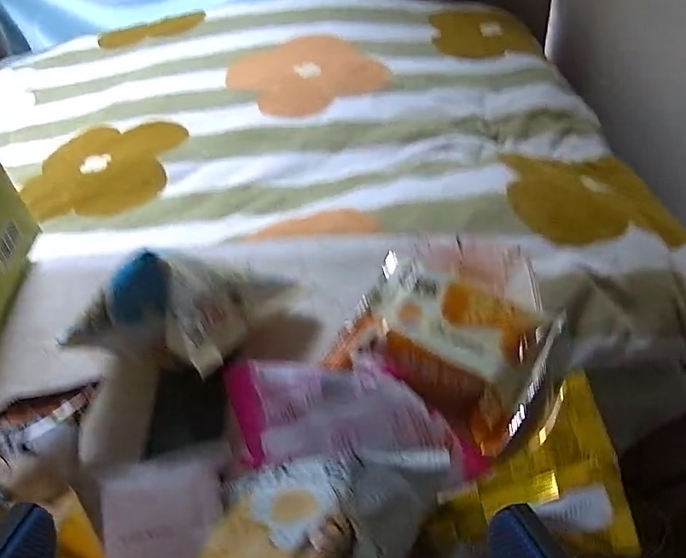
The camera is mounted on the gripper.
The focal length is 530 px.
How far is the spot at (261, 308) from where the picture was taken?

31.5 centimetres.

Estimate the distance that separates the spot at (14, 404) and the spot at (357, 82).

80.3 centimetres.

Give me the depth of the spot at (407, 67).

92.6 centimetres.

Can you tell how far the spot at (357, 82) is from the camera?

89.5 centimetres.

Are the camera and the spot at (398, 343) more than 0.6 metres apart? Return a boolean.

False

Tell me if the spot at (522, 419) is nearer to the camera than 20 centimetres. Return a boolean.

False

